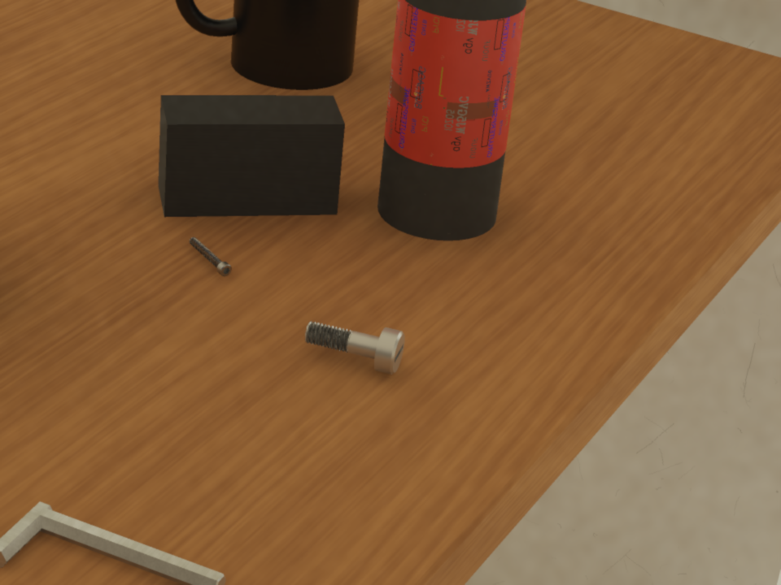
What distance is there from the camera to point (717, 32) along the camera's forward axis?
1.186m

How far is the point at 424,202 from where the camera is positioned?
86.4 cm

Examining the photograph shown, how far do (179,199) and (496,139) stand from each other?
0.510 ft

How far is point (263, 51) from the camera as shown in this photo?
39.48 inches

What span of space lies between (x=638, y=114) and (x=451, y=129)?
21.6cm

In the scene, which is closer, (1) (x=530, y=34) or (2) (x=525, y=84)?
(2) (x=525, y=84)

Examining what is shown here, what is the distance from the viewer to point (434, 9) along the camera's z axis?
2.679ft

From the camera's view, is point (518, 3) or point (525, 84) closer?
point (518, 3)

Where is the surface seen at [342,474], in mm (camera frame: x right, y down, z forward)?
(-19, 71, 701)

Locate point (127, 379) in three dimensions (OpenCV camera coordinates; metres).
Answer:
(-0.109, 0.036, 0.744)

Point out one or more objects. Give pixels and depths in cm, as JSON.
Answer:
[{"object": "bolt", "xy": [211, 257], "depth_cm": 82.9}, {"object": "hex key", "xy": [103, 546], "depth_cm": 64.1}]

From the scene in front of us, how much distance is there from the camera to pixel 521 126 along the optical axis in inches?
39.24

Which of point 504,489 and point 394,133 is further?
point 394,133

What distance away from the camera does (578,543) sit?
4.663 feet

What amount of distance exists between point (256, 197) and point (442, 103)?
4.15 inches

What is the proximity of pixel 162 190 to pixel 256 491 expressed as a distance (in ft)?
0.770

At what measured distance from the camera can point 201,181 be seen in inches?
33.93

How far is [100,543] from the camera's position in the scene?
2.105 ft
